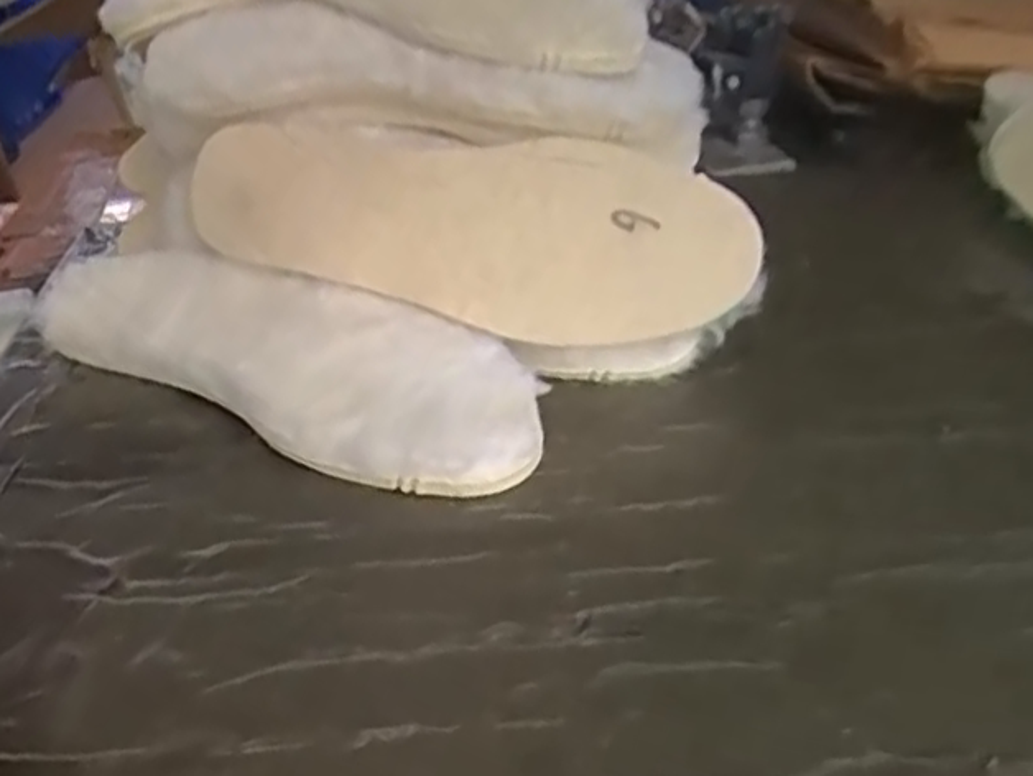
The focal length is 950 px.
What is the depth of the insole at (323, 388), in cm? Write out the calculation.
Endpoints: (49, 286), (544, 451)
True size ~ 24.0 cm
Size in pixels = sqrt((544 - 49)**2 + (451 - 286)**2) = 522 px
Depth = focal length * true size / size in pixels = 950 * 24.0 / 522 = 43.7 cm
